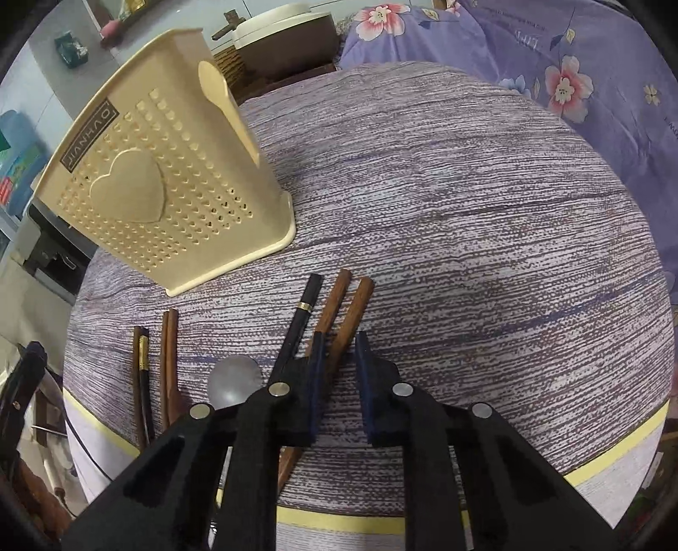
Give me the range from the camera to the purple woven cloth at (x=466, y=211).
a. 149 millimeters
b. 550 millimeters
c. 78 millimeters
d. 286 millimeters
a.
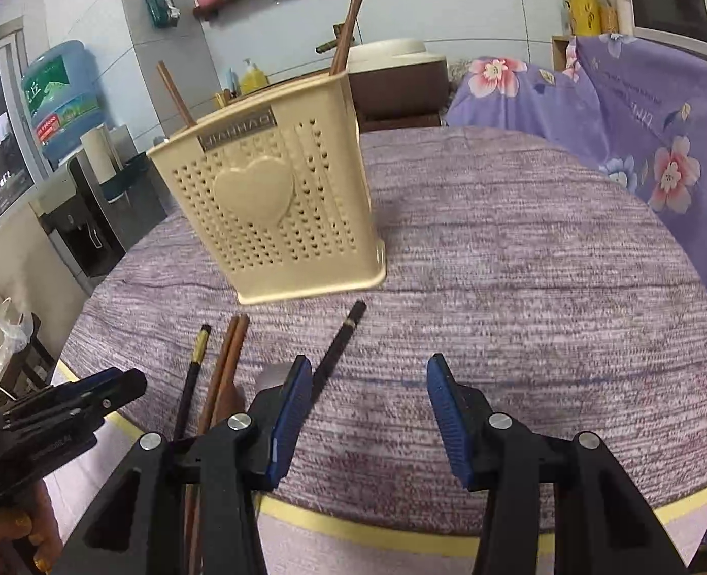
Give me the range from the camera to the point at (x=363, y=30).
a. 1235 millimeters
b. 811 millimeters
b.
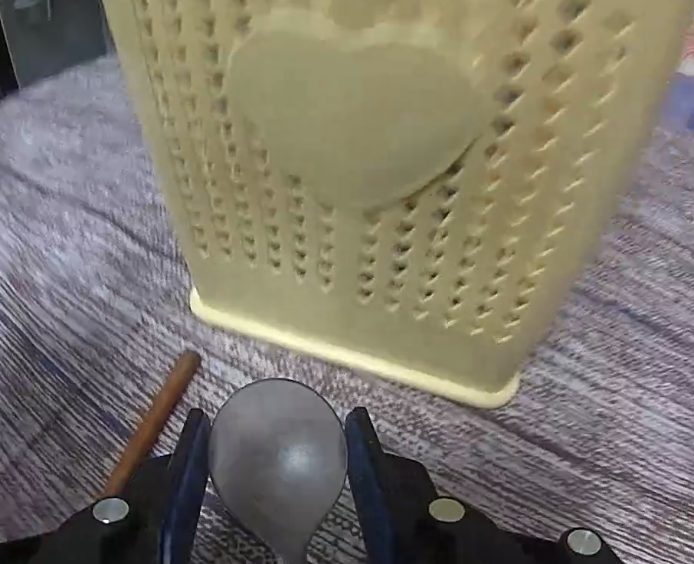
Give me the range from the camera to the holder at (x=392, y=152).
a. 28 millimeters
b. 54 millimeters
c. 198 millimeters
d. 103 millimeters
d.
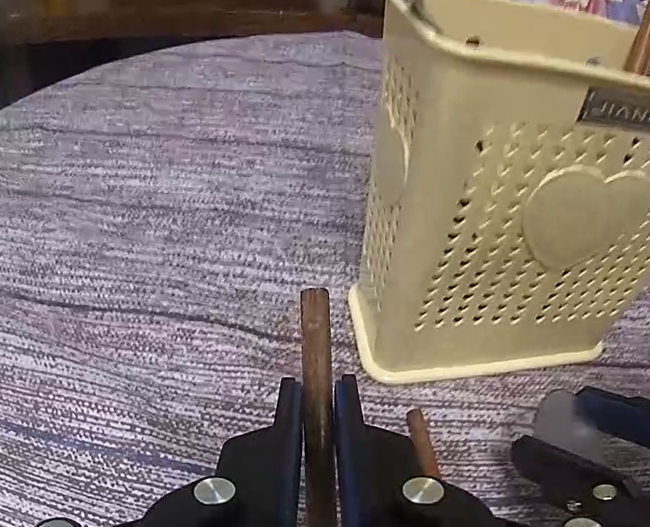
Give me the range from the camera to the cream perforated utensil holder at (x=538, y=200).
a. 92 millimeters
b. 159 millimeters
b.
